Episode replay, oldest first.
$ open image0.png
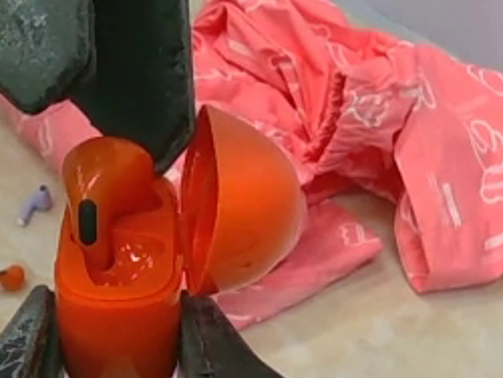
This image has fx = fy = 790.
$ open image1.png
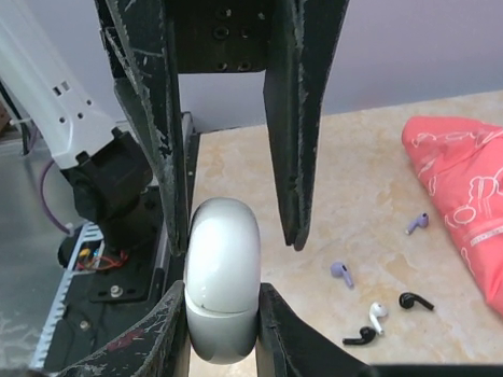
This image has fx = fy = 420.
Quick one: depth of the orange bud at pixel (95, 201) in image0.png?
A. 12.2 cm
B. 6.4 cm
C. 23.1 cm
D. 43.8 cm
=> A
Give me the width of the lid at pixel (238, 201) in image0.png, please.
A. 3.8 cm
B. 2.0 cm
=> B
